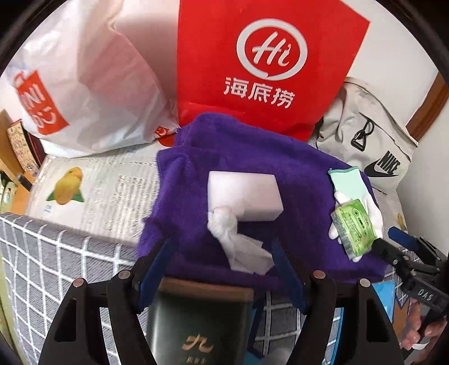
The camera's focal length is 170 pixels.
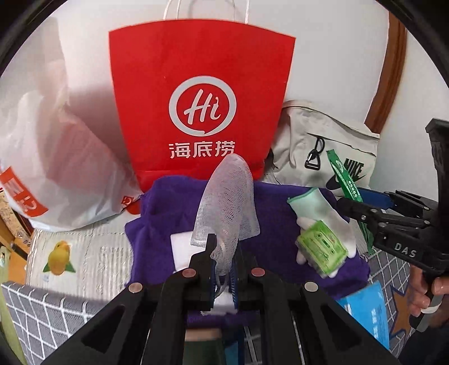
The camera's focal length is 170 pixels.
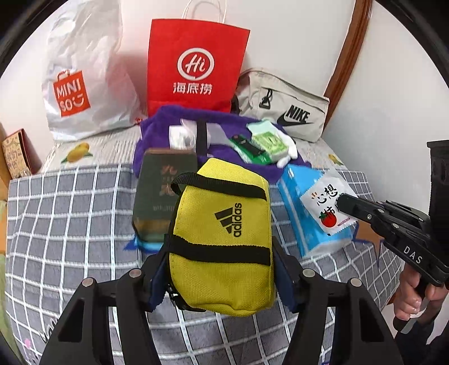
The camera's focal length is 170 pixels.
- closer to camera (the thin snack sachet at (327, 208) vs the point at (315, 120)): the thin snack sachet at (327, 208)
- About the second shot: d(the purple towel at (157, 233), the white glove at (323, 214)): 26cm
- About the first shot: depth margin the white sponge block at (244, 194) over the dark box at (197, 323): 8cm
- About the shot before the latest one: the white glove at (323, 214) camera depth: 26cm
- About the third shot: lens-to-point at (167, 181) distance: 20cm
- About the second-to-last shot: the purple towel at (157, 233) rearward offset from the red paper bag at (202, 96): 3cm
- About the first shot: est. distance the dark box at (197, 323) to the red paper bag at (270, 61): 27cm
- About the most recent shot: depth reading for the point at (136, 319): 5cm
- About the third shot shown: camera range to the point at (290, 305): 6cm
